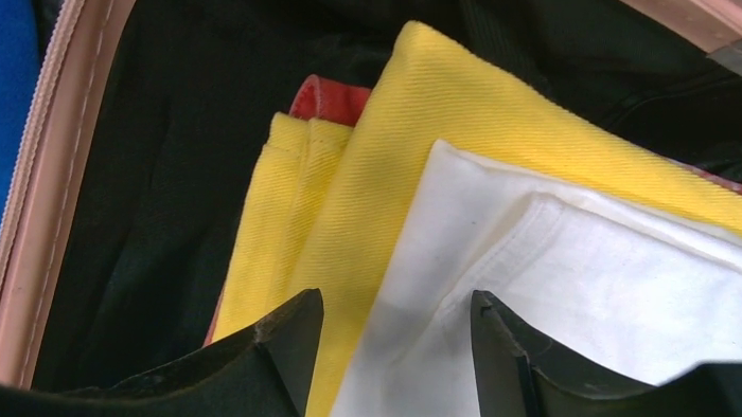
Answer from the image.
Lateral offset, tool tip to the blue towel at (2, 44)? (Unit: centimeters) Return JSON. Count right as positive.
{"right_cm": -17.9}
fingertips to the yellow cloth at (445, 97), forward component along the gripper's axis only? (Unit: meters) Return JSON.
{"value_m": 0.043}
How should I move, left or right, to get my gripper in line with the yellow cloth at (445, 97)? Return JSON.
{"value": "right"}
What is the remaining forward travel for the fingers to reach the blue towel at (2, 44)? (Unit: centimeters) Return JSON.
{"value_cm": 12.3}
